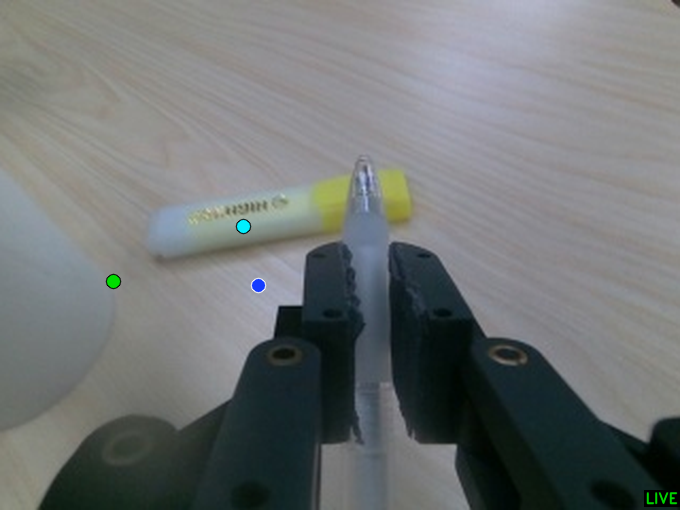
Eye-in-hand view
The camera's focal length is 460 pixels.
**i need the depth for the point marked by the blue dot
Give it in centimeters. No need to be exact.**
20cm

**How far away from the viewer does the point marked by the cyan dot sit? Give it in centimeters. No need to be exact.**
20cm

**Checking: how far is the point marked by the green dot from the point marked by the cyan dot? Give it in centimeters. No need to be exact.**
7cm

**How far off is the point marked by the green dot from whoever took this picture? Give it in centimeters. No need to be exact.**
21cm

